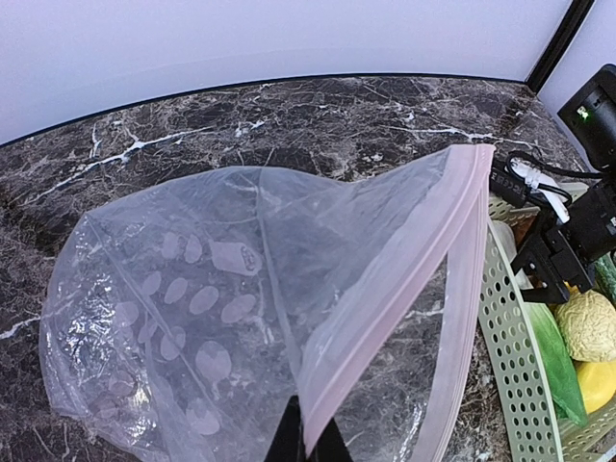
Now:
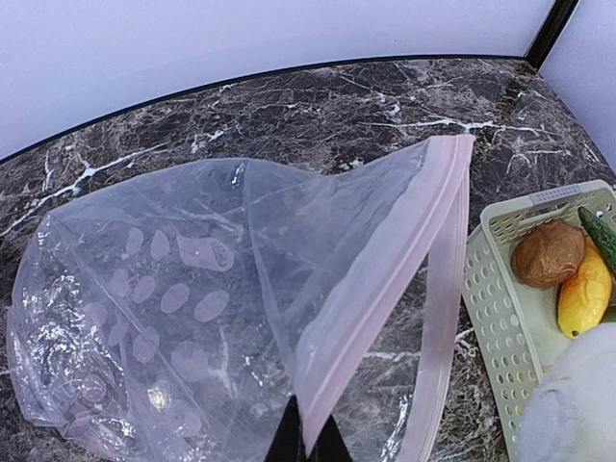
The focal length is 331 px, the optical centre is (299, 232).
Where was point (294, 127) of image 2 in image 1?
[324, 124]
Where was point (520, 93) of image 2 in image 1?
[518, 112]
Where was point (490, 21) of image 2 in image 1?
[495, 48]
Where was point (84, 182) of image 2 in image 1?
[133, 153]
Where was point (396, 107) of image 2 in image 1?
[410, 115]
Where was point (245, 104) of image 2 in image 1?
[283, 101]
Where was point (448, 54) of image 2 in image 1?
[456, 75]
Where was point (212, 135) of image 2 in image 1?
[254, 123]
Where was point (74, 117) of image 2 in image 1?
[121, 97]
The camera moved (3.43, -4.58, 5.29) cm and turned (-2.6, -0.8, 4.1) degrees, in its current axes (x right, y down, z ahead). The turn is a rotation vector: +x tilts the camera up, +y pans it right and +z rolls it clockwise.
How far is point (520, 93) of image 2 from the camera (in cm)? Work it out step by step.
Match in image 1: (518, 112)
Lens distortion: too large to triangulate
Estimated depth ≈ 42.2 cm
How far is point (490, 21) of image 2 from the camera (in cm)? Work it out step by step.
Match in image 1: (495, 48)
Lens distortion: too large to triangulate
Estimated depth ≈ 41.8 cm
